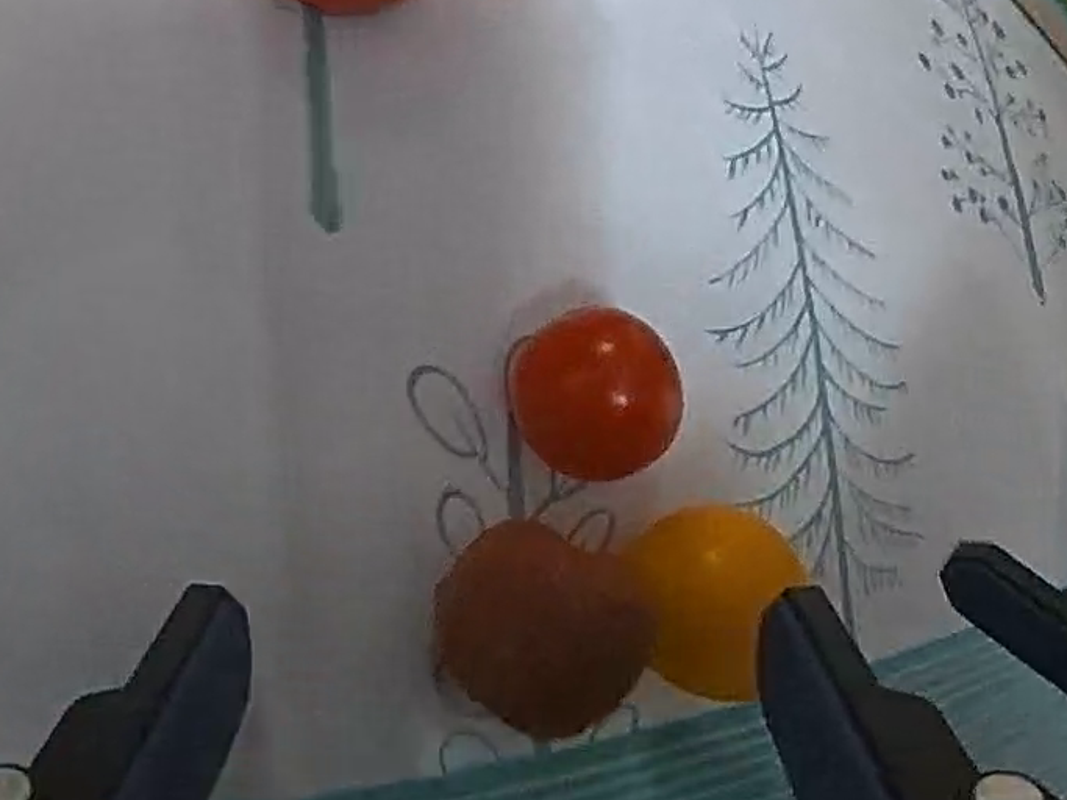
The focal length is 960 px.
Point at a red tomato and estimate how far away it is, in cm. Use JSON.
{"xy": [591, 383], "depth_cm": 14.5}
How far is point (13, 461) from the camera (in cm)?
12.1
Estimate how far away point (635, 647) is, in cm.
13.3
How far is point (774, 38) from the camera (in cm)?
21.9
